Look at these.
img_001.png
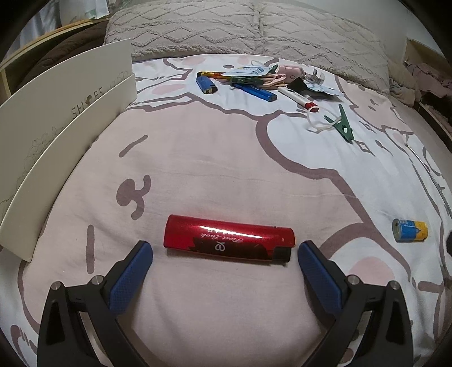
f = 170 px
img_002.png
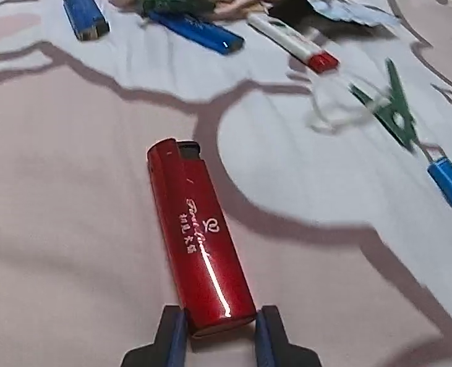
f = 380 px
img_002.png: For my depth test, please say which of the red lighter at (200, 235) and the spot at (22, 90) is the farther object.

the spot at (22, 90)

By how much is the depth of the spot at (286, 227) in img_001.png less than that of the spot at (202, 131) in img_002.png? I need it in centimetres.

7.5 centimetres

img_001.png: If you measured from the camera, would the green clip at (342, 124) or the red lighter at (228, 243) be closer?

the red lighter

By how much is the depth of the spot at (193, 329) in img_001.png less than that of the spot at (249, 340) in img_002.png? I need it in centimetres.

4.5 centimetres

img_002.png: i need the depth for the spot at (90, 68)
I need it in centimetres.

19.8 centimetres

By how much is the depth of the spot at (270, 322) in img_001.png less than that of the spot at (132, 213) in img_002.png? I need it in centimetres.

6.9 centimetres

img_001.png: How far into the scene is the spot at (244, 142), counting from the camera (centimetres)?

14.8 centimetres

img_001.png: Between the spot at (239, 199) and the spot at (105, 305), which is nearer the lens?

the spot at (105, 305)

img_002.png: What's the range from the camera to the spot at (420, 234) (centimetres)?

14.8 centimetres

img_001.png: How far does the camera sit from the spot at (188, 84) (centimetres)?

25.2 centimetres

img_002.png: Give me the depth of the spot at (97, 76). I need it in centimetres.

19.2 centimetres

